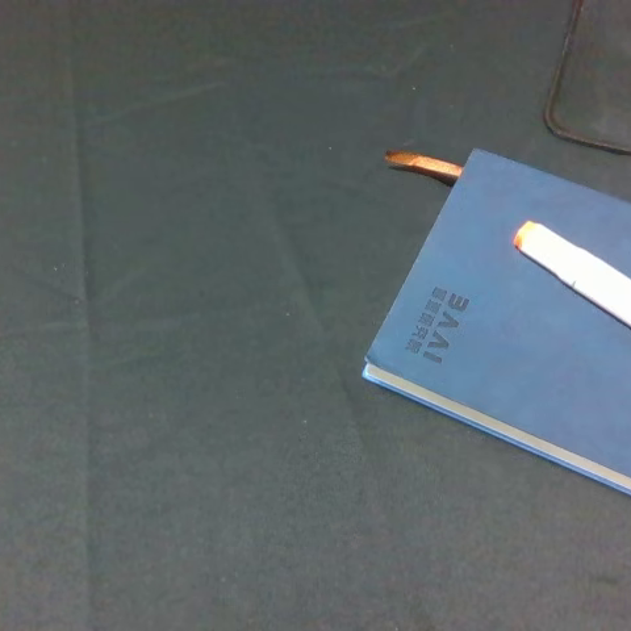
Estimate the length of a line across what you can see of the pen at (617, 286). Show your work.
True size ≈ 1.9 cm
Edges: (603, 308), (625, 275)
Size in pixels = √((625 - 603)² + (308 - 275)²) = 40 px
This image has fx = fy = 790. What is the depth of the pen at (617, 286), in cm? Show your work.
Distance = focal length · true size / size in pixels = 790 · 1.9 / 40 = 37.5 cm
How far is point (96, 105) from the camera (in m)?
0.49
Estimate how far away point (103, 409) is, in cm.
38.2
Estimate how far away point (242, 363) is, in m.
0.40
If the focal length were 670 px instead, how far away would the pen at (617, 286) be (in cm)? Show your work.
Distance = focal length · true size / size in pixels = 670 · 1.9 / 40 = 31.8 cm
